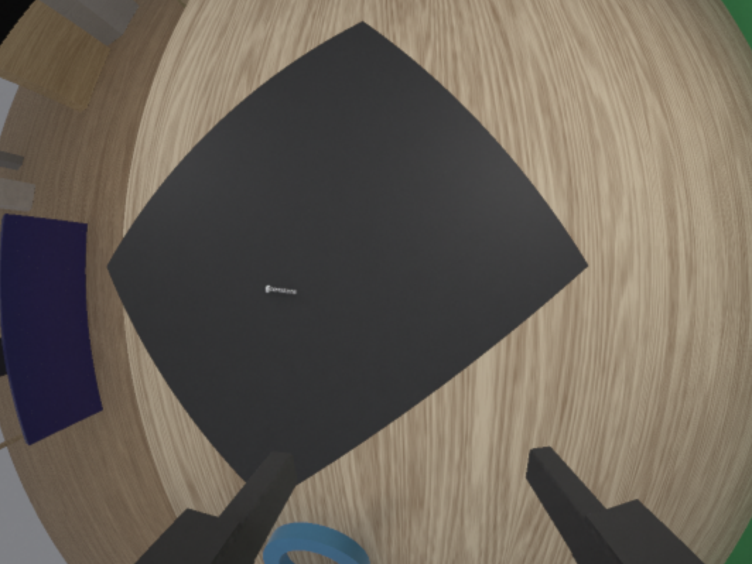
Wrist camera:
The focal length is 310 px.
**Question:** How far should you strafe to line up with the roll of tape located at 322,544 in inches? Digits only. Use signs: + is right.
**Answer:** -3

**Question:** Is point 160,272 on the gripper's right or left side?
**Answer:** left

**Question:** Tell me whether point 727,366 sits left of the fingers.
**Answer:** nope

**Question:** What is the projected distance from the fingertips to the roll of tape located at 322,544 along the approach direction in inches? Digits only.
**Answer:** 4

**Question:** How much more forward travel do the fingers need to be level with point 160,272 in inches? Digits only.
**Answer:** 5

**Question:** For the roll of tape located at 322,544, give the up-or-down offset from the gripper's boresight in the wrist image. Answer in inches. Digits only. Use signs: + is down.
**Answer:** 6

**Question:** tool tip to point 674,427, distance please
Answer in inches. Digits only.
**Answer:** 13

